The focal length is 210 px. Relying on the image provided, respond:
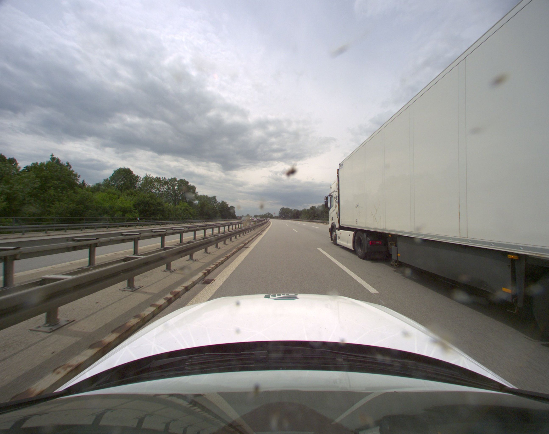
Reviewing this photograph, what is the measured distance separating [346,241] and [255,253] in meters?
4.06

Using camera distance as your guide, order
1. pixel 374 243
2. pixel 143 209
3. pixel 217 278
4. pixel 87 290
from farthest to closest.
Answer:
pixel 143 209
pixel 374 243
pixel 217 278
pixel 87 290

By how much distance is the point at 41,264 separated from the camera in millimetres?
5095

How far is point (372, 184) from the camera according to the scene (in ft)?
20.6

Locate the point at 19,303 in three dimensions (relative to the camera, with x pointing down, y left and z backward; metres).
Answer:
(0.81, 2.42, -1.92)

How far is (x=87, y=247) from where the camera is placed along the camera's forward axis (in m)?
4.68

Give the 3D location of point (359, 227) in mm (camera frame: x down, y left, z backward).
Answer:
(400, -2910, -7351)

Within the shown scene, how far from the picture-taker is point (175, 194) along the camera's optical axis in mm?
77551

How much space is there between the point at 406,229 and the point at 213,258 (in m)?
5.85

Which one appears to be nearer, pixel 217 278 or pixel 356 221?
pixel 217 278

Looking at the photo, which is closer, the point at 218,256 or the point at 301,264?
the point at 301,264

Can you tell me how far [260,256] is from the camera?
26.2 ft

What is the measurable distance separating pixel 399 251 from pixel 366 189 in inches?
83.5

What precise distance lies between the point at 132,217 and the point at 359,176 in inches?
1683

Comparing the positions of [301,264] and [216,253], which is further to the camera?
[216,253]

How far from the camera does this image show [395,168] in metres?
5.04

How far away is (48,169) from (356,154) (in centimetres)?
5917

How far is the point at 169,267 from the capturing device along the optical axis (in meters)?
5.48

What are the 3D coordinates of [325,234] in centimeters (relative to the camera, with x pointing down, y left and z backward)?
(160, -414, -1789)

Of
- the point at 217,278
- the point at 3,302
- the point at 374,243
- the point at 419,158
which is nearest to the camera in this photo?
the point at 3,302

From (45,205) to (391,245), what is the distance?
5110 centimetres

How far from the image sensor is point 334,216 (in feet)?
37.0

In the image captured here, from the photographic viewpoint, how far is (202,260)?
22.0 ft
